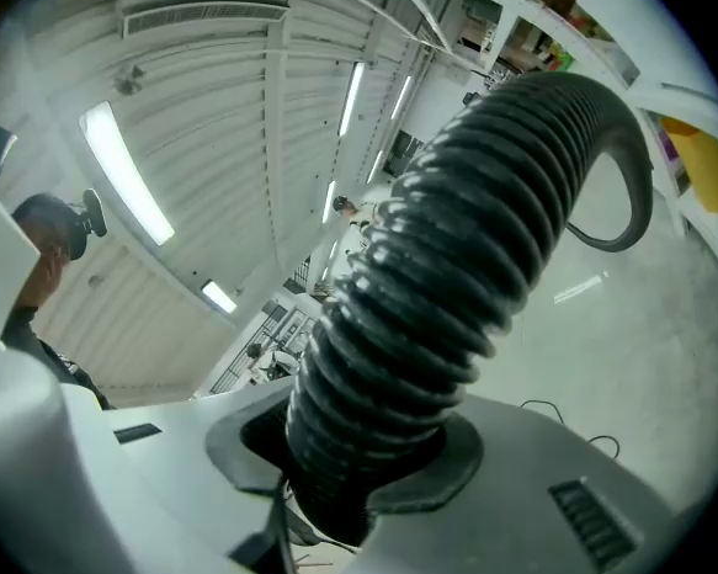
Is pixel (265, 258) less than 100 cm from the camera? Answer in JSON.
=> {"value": false}
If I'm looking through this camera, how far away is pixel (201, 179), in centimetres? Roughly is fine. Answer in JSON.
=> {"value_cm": 139}
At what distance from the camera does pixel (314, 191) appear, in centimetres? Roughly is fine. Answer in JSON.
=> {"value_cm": 328}
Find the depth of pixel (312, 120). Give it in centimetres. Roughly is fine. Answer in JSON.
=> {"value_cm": 200}
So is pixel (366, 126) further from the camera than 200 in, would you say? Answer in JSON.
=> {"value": false}
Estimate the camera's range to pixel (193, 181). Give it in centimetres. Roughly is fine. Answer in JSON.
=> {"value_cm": 133}
